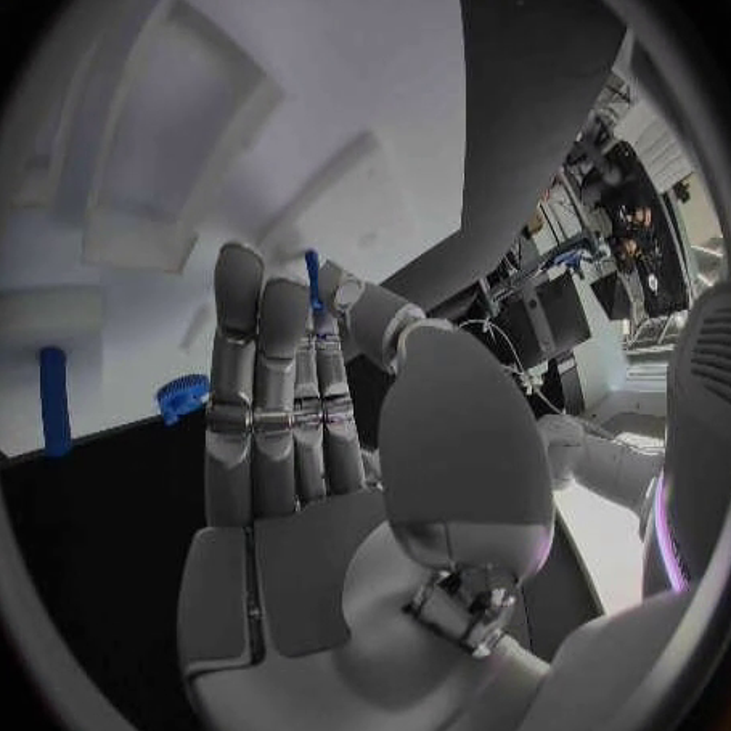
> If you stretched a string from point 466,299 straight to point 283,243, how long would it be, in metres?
1.365
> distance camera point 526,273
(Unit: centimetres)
83.3
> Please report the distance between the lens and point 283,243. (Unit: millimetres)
104
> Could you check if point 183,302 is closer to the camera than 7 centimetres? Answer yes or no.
No
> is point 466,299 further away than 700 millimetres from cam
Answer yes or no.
Yes
